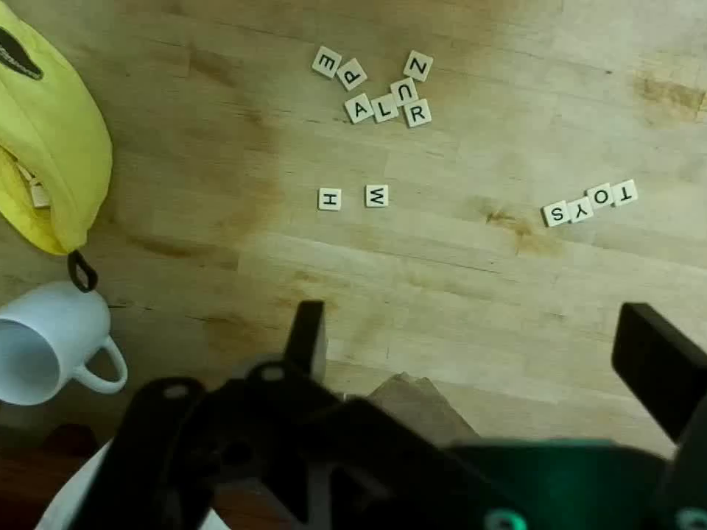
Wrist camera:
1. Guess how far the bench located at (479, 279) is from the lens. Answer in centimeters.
48.8
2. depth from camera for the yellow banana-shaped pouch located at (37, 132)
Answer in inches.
15.3
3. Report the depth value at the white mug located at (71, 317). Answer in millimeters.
474
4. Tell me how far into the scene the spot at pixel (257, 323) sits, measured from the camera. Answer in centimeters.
52.2
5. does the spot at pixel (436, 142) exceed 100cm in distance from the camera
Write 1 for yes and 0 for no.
0
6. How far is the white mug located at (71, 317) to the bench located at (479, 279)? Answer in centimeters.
36.1
